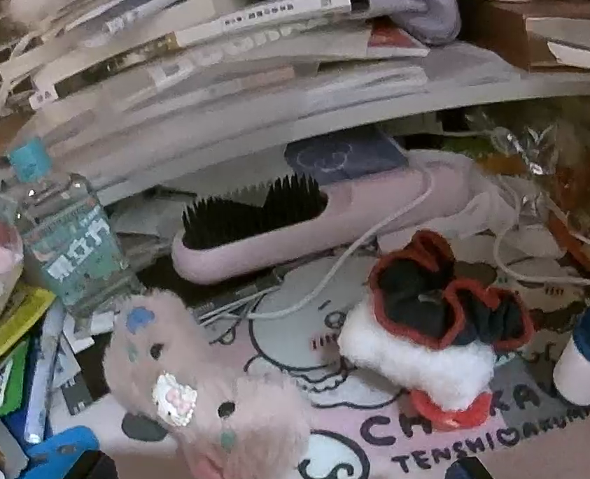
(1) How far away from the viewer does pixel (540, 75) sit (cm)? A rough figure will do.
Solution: 27 centimeters
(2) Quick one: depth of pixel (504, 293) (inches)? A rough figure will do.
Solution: 6 inches
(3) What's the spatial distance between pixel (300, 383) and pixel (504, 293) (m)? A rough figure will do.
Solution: 0.10 meters
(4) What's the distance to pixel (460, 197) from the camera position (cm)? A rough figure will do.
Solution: 27 centimeters
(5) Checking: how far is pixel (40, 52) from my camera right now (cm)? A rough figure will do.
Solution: 29 centimeters
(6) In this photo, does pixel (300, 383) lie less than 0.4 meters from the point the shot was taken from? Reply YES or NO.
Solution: YES
